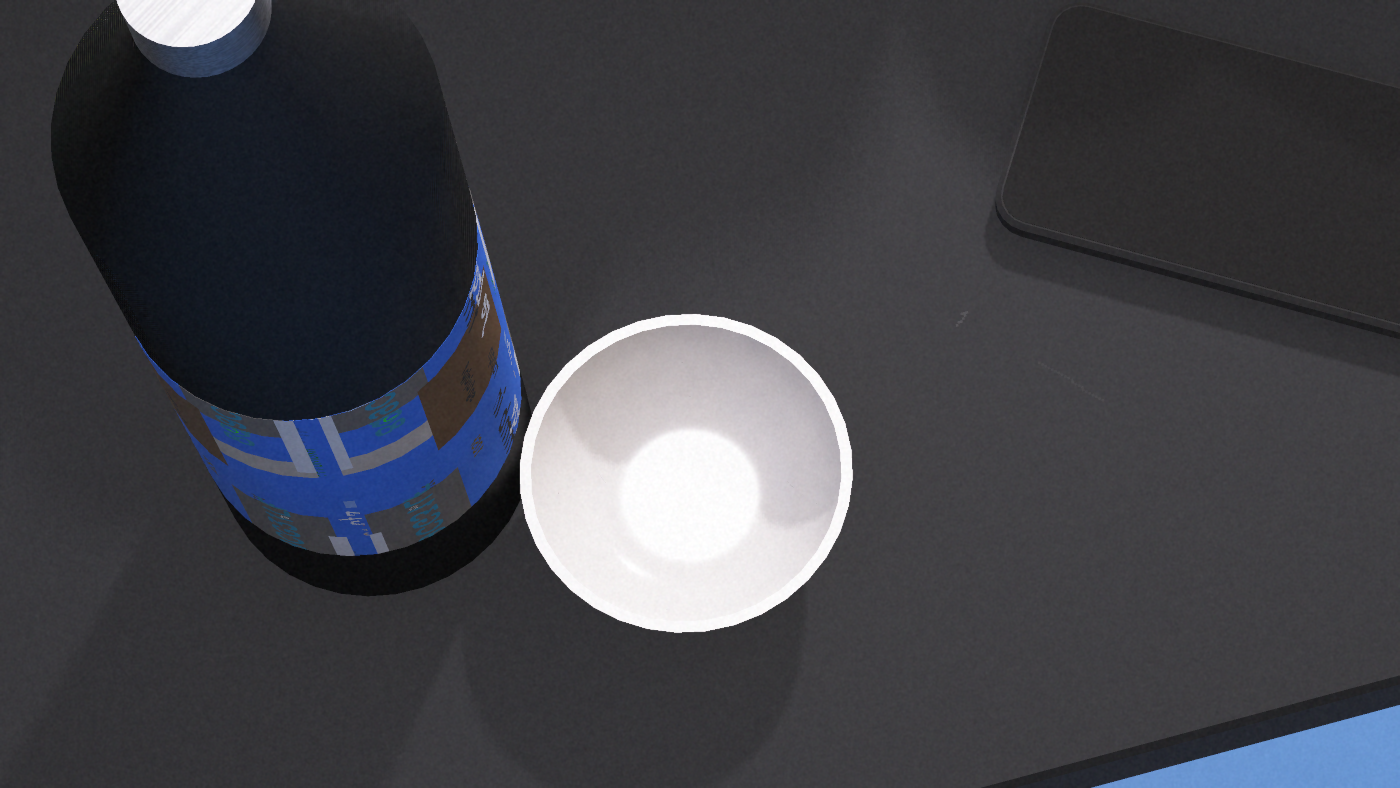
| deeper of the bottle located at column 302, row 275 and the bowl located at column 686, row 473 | bowl |
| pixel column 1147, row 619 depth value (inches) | 43.0 |
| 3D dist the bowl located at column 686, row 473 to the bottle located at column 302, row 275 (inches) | 9.7 |
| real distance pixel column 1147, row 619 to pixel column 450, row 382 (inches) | 8.7 |
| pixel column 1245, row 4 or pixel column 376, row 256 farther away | pixel column 1245, row 4 |
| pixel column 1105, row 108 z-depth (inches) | 44.6 |
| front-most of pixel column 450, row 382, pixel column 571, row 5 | pixel column 450, row 382 |
